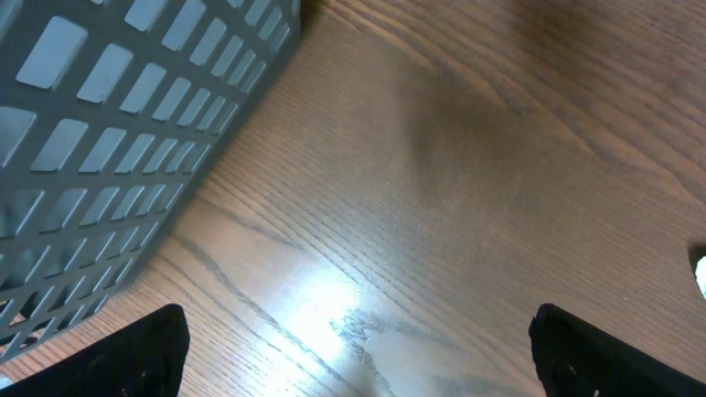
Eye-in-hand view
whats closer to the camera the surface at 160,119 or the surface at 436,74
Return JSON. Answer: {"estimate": "surface at 160,119"}
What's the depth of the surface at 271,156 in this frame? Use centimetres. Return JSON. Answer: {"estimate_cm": 30.7}
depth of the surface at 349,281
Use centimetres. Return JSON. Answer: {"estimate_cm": 29.7}
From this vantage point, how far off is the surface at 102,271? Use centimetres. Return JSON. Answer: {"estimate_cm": 24.6}
